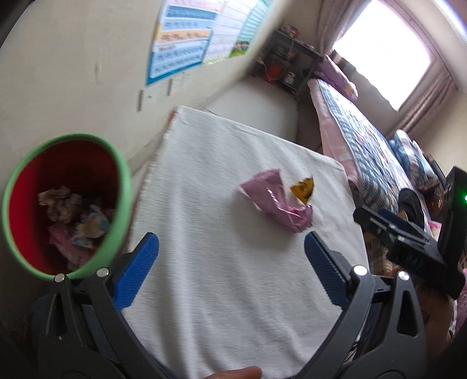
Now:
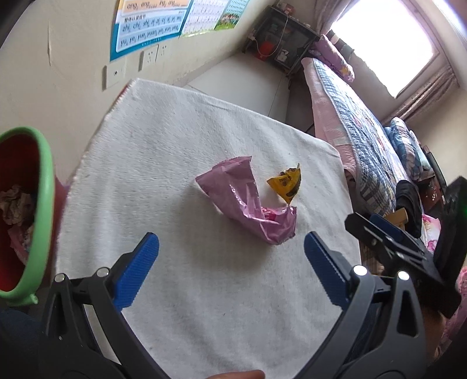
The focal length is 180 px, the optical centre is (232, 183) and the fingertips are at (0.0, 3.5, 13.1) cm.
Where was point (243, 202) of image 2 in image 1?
[277, 200]
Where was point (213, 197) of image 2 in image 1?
[254, 197]
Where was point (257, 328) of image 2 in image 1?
[289, 298]
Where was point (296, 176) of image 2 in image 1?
[311, 183]
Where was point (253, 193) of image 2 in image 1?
[282, 194]
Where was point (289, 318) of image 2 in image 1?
[312, 292]
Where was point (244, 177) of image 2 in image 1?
[277, 183]
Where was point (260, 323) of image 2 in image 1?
[291, 294]
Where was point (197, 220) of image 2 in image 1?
[243, 213]
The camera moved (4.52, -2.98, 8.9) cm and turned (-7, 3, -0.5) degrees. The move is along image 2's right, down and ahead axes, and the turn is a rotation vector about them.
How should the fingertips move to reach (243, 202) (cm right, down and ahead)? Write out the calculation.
Same point in image 1: (277, 200)
Lens distortion: small
With the camera's turn undone = (277, 200) rotated by (7, -3, 0.5) degrees = (267, 178)
Shift in x = 267 - 243 = 24 px
Pixels from centre = 267 - 232 = 35 px
Depth = (focal length * move right - pixels from centre * move ahead) / shift = (180 * 4.52 - 35 * 8.9) / 24 = (813.6 - 311.5) / 24 = 502.1 / 24 = 20.9 cm
Right of the camera = (x - centre x) * depth / focal length = (243 - 232) * 20.9 / 180 = 1.3 cm
Down from the camera = (y - centre y) * depth / focal length = (202 - 183) * 20.9 / 180 = 2.2 cm
Offset = (right, down, depth) - fingertips = (1.3, 2.2, 20.9) - (0.0, 3.5, 13.1) = (1.3, -1.3, 7.8) cm
Between the fingers? no
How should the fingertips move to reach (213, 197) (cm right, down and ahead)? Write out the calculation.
Same point in image 1: (254, 197)
Lens distortion: small
With the camera's turn undone = (254, 197) rotated by (7, -3, 0.5) degrees = (244, 175)
Shift in x = 244 - 213 = 31 px
Pixels from centre = 244 - 232 = 12 px
Depth = (focal length * move right - pixels from centre * move ahead) / shift = (180 * 4.52 - 12 * 8.9) / 31 = (813.6 - 106.8) / 31 = 706.8 / 31 = 22.8 cm
Right of the camera = (x - centre x) * depth / focal length = (213 - 232) * 22.8 / 180 = -2.4 cm
Down from the camera = (y - centre y) * depth / focal length = (197 - 183) * 22.8 / 180 = 1.8 cm
Offset = (right, down, depth) - fingertips = (-2.4, 1.8, 22.8) - (0.0, 3.5, 13.1) = (-2.4, -1.7, 9.7) cm
Between the fingers? no
